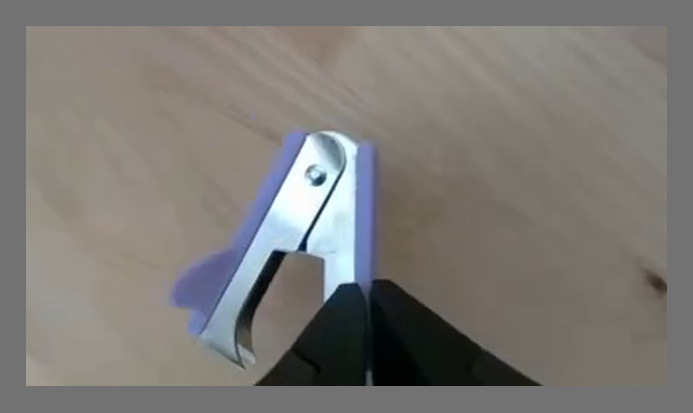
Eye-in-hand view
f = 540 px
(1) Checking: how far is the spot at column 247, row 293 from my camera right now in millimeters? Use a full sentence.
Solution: The range from the camera to the spot at column 247, row 293 is 113 mm.
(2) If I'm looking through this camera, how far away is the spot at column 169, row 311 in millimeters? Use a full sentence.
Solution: Seen from the camera, the spot at column 169, row 311 lies at a depth of 161 mm.
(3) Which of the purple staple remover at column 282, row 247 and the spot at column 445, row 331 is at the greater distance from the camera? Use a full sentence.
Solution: Of the purple staple remover at column 282, row 247 and the spot at column 445, row 331, the more remote from the camera is the purple staple remover at column 282, row 247.
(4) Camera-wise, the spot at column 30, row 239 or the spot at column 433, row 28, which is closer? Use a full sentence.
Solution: Between the spot at column 30, row 239 and the spot at column 433, row 28, the one that comes first in depth is the spot at column 433, row 28.
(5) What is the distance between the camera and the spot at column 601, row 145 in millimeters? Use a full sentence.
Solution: The distance between the lens and the spot at column 601, row 145 is 121 mm.
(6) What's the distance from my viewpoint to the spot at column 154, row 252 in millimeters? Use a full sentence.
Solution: Looking through the camera, the spot at column 154, row 252 is about 162 mm away.
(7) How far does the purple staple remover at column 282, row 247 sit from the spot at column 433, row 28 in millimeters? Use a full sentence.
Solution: In the real scene, the spot at column 433, row 28 and the purple staple remover at column 282, row 247 are separated by 64 mm, point to point.
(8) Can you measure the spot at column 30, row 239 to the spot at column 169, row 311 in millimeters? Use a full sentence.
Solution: The distance separating the spot at column 30, row 239 and the spot at column 169, row 311 is roughly 61 mm.
